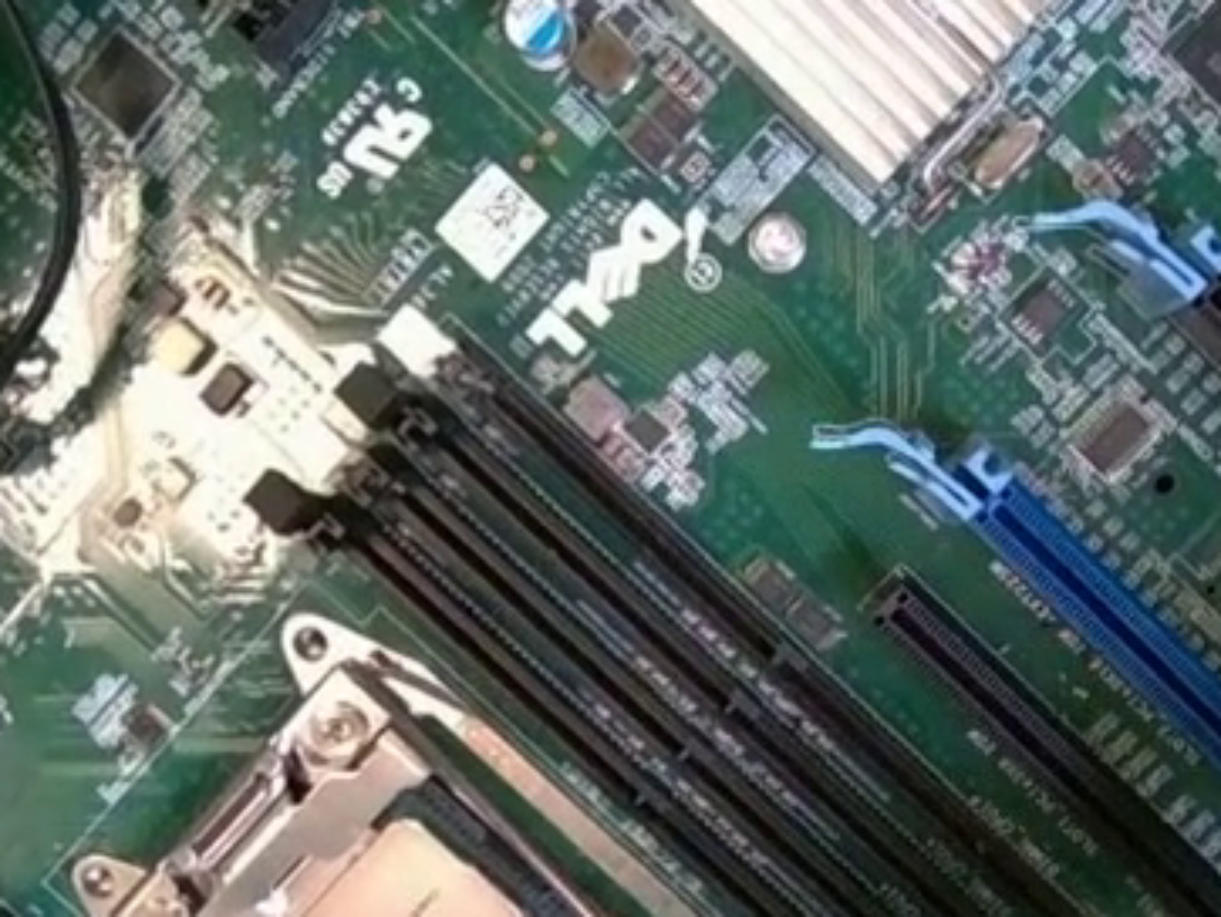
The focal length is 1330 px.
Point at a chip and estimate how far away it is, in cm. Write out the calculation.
Location: (126, 89)
Edge pixels: (95, 54), (157, 116)
Span in pixels = √((157 - 95)² + (116 - 54)²) = 88 px
Real span ≈ 1.3 cm
Depth = focal length × real span / span in pixels = 1330 × 1.3 / 88 = 19.6 cm
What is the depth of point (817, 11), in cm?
17.5
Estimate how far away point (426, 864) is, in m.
0.20
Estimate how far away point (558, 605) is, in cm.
19.9
